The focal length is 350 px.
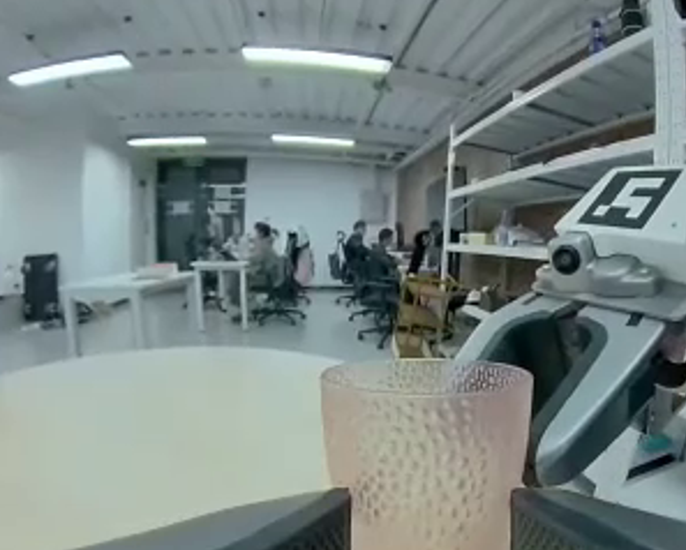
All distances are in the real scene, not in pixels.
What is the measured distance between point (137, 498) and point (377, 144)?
5832 millimetres

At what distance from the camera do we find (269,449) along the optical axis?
0.456 m

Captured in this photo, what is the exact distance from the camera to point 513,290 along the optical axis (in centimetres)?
284.4

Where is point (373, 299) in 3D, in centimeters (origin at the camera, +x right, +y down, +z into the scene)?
(30.5, 24.9, 363.2)

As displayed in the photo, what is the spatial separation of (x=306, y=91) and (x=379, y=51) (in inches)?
56.26

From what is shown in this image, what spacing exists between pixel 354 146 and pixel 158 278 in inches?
163.81

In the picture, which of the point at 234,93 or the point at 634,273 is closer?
the point at 634,273

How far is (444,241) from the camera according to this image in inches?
110.97

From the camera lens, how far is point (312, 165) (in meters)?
5.836

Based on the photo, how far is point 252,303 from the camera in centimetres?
471.4

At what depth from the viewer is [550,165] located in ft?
4.946

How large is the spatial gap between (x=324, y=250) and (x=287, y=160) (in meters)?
1.625

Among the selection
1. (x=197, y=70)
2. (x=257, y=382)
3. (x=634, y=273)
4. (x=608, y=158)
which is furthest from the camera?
(x=197, y=70)

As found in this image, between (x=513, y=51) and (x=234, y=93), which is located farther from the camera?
(x=234, y=93)

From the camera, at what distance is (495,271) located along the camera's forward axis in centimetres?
317.5

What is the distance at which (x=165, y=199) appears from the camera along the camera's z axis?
609.9 centimetres

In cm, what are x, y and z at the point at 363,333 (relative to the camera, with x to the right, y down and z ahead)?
(21.1, 63.2, 373.7)

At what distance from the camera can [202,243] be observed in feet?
13.914

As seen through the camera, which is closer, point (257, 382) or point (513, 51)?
point (257, 382)

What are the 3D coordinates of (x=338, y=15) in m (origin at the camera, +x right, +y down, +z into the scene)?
(-0.144, -2.254, 2.790)

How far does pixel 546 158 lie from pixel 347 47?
7.292 ft

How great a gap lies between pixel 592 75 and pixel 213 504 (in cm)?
204.9

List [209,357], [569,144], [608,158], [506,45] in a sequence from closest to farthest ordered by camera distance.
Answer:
1. [209,357]
2. [608,158]
3. [569,144]
4. [506,45]
